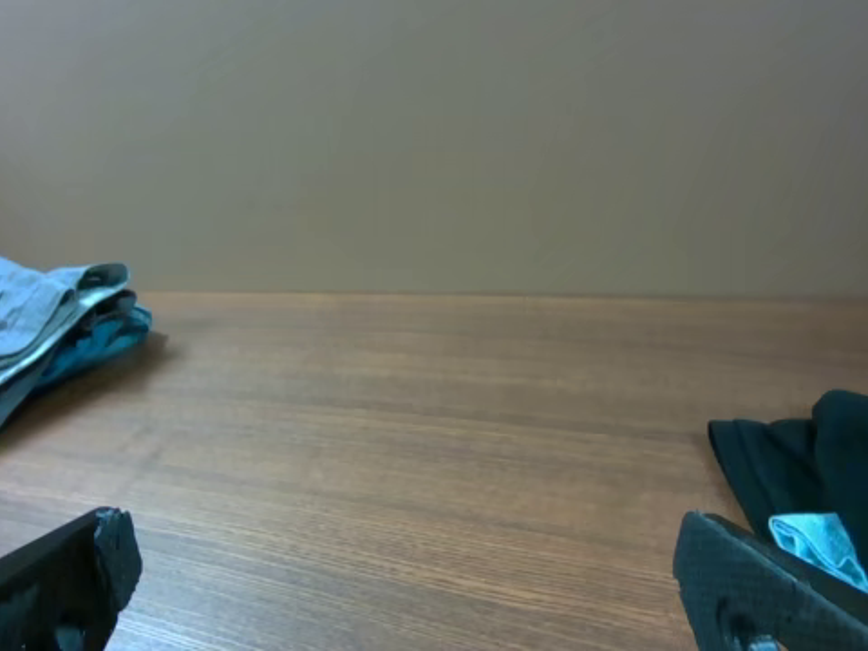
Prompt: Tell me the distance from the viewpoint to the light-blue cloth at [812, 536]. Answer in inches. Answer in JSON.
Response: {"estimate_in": 11.0}

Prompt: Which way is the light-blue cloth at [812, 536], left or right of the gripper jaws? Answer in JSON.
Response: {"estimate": "right"}

